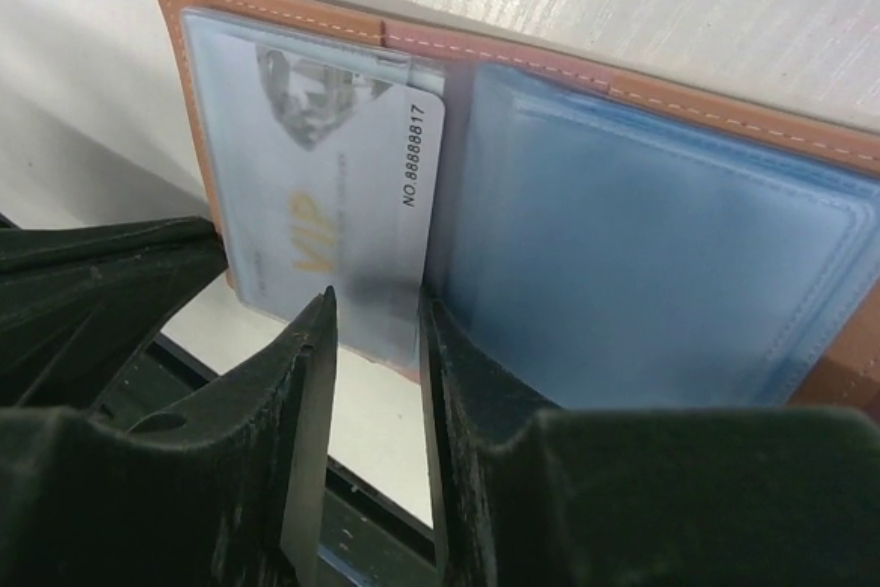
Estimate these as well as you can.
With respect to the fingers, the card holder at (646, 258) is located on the right.
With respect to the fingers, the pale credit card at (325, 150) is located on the left.
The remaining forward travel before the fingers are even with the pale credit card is 16 millimeters.
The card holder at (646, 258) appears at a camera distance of 107 millimeters.
